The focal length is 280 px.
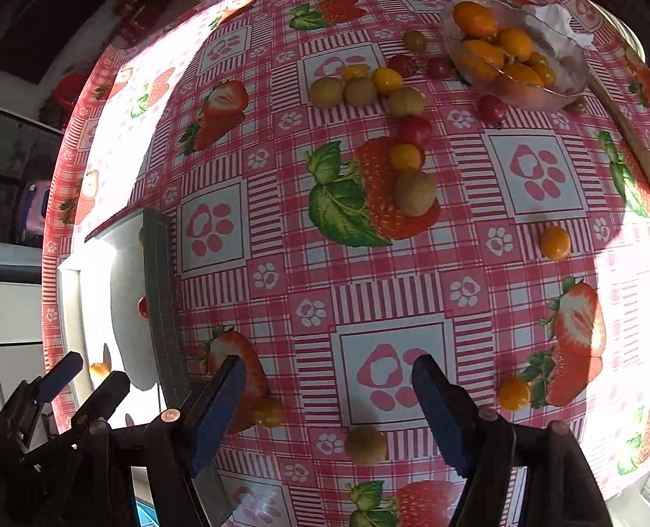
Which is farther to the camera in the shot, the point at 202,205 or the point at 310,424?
the point at 202,205

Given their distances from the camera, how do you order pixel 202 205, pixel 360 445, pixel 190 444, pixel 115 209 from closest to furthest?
pixel 190 444
pixel 360 445
pixel 202 205
pixel 115 209

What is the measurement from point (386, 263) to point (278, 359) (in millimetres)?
96

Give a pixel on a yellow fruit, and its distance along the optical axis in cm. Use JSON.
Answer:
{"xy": [269, 411], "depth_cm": 16.2}

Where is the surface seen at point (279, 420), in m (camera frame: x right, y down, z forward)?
(-0.031, 0.104, 0.162)

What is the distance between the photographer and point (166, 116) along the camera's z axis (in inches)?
9.96

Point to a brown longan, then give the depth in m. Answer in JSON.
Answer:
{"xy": [365, 445], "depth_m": 0.137}

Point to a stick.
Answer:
(636, 153)

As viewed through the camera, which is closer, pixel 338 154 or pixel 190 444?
pixel 190 444

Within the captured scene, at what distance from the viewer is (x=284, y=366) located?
177 millimetres

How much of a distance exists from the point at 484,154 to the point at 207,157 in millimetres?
223

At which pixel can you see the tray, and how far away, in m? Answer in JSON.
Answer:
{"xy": [160, 287], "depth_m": 0.193}

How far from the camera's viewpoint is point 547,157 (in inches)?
5.69

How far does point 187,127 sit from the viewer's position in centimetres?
23.8

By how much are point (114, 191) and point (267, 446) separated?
1.082ft

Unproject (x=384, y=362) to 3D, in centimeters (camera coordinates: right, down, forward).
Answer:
(3.7, 6.1, 16.1)

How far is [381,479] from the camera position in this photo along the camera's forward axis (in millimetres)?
148

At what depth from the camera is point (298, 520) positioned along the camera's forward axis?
15.6 centimetres

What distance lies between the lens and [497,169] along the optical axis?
6.12 inches

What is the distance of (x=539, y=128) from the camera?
14.8 centimetres

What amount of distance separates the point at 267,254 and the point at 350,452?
0.143m
